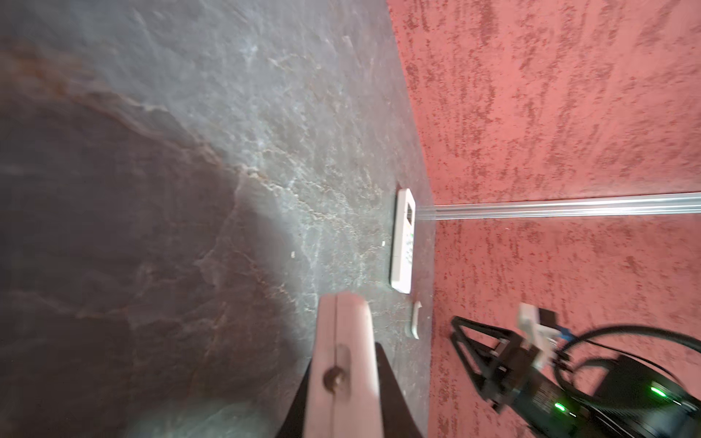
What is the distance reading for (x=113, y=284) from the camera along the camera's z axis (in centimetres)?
7.0

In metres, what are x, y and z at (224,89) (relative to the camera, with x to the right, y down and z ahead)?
(-0.052, -0.051, 0.104)

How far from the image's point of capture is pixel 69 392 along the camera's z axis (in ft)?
0.202

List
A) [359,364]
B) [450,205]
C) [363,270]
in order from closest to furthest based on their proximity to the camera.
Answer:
[359,364] → [363,270] → [450,205]

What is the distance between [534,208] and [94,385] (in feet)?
2.852

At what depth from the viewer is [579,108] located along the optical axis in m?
0.433

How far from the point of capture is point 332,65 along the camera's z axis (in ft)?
0.623

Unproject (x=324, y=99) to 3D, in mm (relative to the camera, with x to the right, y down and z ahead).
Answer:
(-17, -80, 179)

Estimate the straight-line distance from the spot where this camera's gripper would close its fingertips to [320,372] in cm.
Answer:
3.5

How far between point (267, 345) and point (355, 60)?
9.05 inches

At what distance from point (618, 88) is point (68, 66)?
62.2cm

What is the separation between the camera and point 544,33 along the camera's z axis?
34.8 cm

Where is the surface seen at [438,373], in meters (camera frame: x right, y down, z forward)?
(0.236, 0.379, 0.640)

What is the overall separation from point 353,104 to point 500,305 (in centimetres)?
66.3

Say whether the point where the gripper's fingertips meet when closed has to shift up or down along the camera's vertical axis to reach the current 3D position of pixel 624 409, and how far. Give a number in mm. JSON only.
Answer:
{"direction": "down", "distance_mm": 127}

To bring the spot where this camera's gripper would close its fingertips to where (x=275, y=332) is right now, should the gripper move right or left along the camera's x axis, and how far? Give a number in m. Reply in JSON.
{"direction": "left", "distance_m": 0.036}

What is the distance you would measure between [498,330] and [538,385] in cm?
6.4

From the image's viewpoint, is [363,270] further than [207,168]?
Yes

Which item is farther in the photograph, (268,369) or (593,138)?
(593,138)

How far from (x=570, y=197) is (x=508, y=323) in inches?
13.96

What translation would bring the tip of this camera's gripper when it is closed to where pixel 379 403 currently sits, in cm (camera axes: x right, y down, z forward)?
(0.8, -1.0, -3.6)

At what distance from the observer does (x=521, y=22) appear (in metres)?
0.342

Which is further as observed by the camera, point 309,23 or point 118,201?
point 309,23

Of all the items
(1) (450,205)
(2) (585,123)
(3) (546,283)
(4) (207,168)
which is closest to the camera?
(4) (207,168)

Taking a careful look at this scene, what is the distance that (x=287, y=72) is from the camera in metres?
0.141

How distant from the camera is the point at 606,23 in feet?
1.067

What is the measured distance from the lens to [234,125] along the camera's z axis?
108 millimetres
